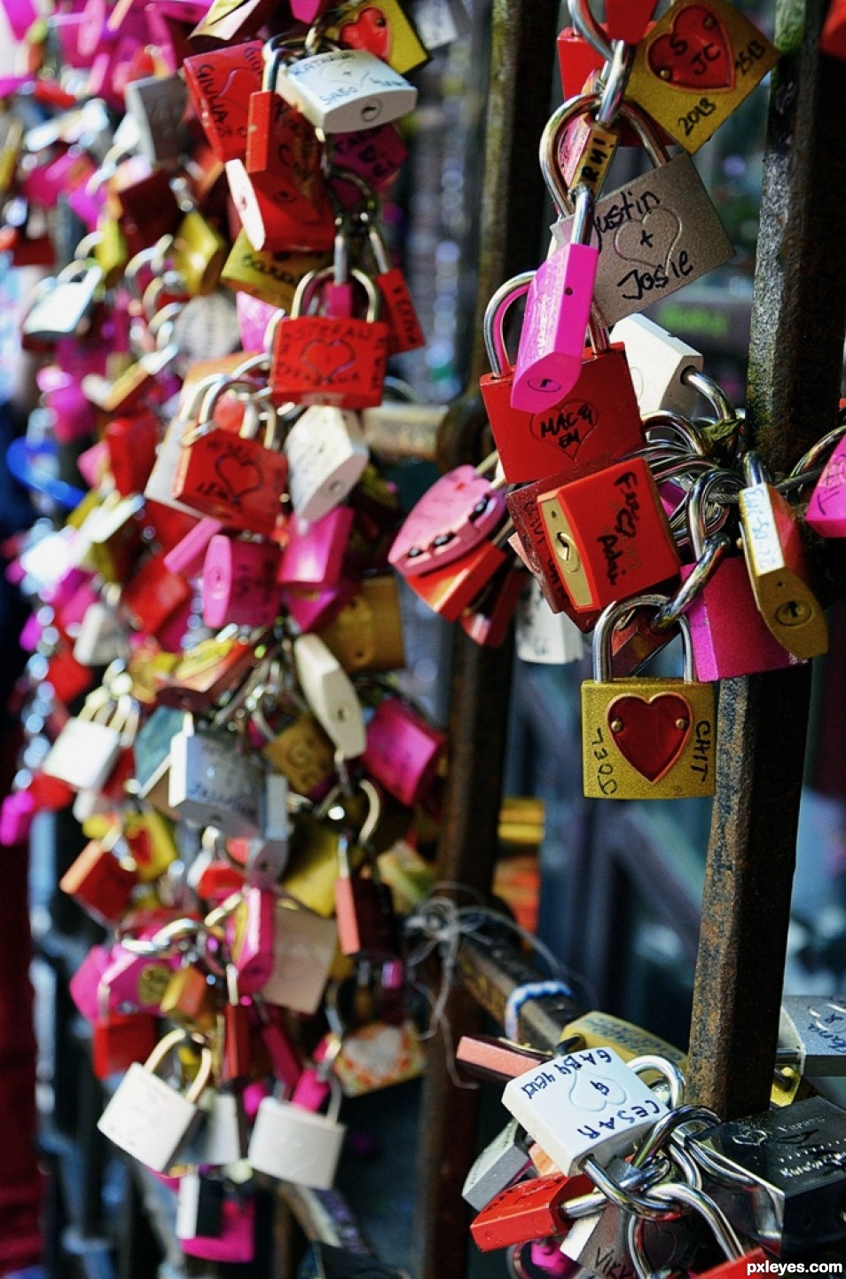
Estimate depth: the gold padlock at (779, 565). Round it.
56 centimeters
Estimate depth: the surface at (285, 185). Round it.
75 centimeters
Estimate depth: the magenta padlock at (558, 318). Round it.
57 centimeters
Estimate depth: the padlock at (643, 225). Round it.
60 centimeters
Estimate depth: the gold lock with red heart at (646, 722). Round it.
59 centimeters
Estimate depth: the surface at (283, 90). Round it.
73 centimeters
